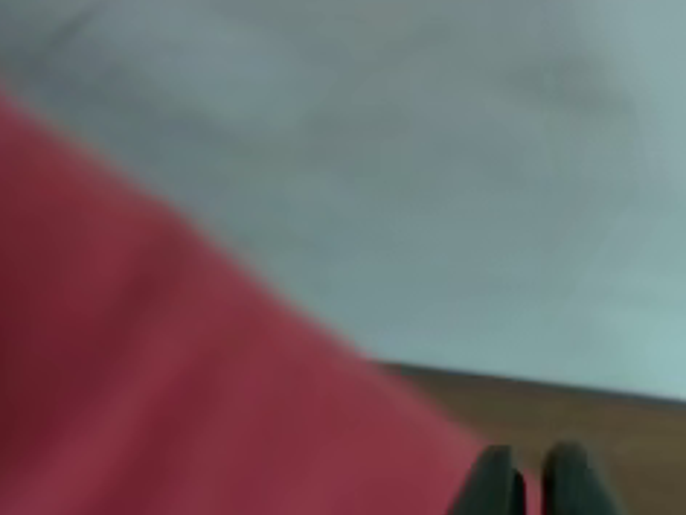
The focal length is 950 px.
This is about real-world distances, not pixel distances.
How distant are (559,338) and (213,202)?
0.167m

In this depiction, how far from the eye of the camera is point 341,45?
215 millimetres

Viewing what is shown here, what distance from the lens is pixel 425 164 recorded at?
259 mm

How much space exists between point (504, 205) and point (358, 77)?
2.99 inches

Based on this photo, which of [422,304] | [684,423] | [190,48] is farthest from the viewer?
[684,423]

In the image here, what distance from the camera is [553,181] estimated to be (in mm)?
269

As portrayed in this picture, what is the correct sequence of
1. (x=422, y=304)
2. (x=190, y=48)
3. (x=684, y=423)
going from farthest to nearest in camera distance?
(x=684, y=423), (x=422, y=304), (x=190, y=48)

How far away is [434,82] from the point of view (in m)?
0.227

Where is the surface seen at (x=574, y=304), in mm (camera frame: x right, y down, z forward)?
(86, 18, 346)

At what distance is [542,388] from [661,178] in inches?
6.67

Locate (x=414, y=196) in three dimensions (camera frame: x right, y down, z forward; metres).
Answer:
(0.021, -0.018, 0.274)

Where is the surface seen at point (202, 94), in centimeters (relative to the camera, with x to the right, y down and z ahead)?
(-3.2, -3.9, 23.1)

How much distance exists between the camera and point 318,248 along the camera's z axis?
301mm

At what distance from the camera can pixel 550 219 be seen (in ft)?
0.946

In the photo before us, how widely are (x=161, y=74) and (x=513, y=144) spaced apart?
0.091 meters

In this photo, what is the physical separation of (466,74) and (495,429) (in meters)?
0.211

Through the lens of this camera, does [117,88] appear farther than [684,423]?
No

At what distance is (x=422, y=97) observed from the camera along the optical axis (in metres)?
0.232

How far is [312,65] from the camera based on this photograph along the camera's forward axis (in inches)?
8.72

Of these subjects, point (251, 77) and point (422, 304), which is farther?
point (422, 304)

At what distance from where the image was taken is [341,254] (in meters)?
0.306

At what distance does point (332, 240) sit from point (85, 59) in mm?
101
